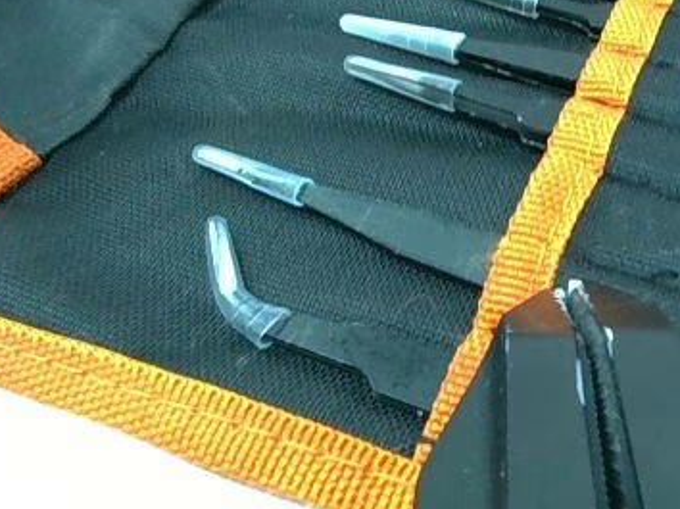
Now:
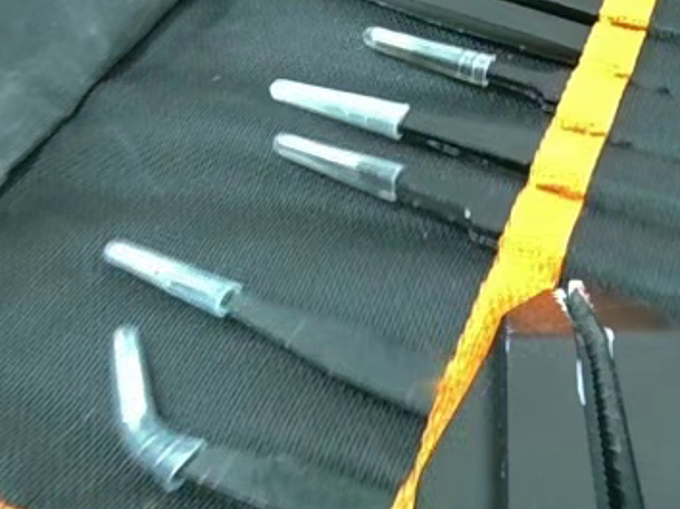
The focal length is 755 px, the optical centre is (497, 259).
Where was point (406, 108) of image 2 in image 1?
[462, 36]
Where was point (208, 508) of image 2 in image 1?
[293, 362]
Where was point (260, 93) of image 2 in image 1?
[330, 27]
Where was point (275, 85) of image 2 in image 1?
[344, 19]
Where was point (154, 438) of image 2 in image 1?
[245, 307]
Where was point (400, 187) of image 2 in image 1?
[458, 100]
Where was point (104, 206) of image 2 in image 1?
[194, 120]
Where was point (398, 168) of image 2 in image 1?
[456, 83]
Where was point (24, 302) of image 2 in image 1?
[127, 205]
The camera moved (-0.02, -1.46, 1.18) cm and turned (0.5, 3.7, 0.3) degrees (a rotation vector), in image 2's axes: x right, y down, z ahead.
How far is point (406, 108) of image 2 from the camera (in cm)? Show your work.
Same point in image 1: (462, 36)
Lens distortion: small
Without the rotation = (462, 36) rotated by (-0.5, -3.7, -0.3) degrees = (412, 42)
Shift in y = 42 - 108 = -66 px
Pixels from centre = 42 - 259 = -217 px
Depth = (focal length * move down - pixels from centre * move ahead) / shift = (755 * (-1.46) - (-217) * 1.18) / (-66) = (-1102.3 - (-256.06)) / (-66) = -846.24 / (-66) = 12.8 cm
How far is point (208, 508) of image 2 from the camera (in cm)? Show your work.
Same point in image 1: (293, 362)
Lens distortion: small
Without the rotation = (293, 362) rotated by (-0.5, -3.7, -0.3) degrees = (240, 372)
Shift in y = 372 - 508 = -136 px
Pixels from centre = 372 - 259 = 113 px
Depth = (focal length * move down - pixels from centre * move ahead) / shift = (755 * (-1.46) - 113 * 1.18) / (-136) = (-1102.3 - 133.34) / (-136) = -1235.64 / (-136) = 9.1 cm
